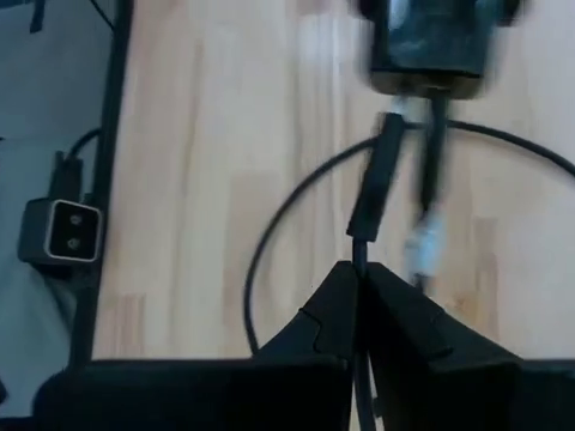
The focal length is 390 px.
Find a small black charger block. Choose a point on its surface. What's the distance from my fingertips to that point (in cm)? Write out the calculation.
Where the fingertips would meet: pixel (366, 280), depth ~ 10.9 cm
Small black charger block: pixel (61, 229), depth ~ 28.3 cm
Ahead = object depth - fingertip depth = 28.3 - 10.9 = 17.4 cm
Right of the fingertips ~ -20.7 cm
Down from the fingertips ~ -0.7 cm
Distance = sqrt(ahead**2 + right**2 + down**2) = sqrt(17.4**2 + (-20.7)**2 + (-0.7)**2) = 27.1 cm
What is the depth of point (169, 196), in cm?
32.1
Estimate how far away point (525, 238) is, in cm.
26.0
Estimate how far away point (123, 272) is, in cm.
31.3
